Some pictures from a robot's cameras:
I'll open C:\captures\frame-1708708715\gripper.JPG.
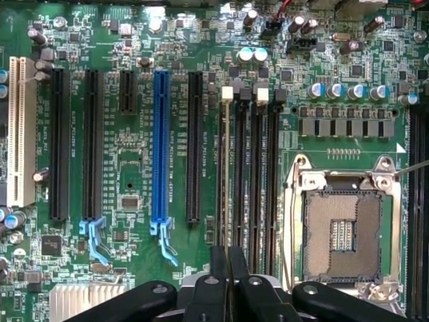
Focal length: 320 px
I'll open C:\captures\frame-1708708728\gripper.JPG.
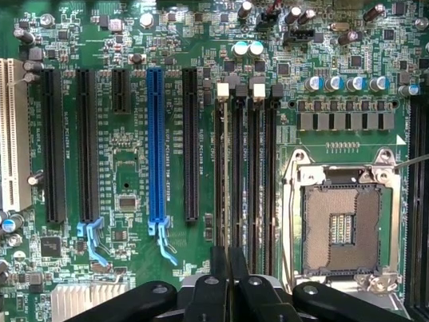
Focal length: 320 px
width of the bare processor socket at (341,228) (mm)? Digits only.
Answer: 49
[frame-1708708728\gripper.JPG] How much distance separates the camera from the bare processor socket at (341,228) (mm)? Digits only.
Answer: 202
